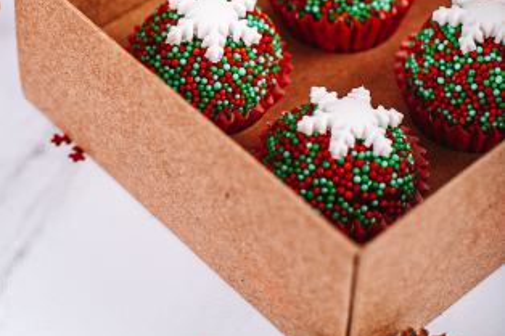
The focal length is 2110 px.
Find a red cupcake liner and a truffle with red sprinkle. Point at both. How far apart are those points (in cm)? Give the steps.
Red cupcake liner: pixel (388, 221), depth ≈ 49.7 cm
Truffle with red sprinkle: pixel (348, 159), depth ≈ 49.8 cm
Offset in the image plane ≈ 1.7 cm
Depth offset = 49.8 - 49.7 = 0.1 cm
Straight-line distance = √(offset in the image plane² + depth offset²) = √(1.7² + 0.1²) = 1.7 cm
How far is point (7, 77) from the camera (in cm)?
57.0
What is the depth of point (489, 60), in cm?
52.3
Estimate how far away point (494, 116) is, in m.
0.52
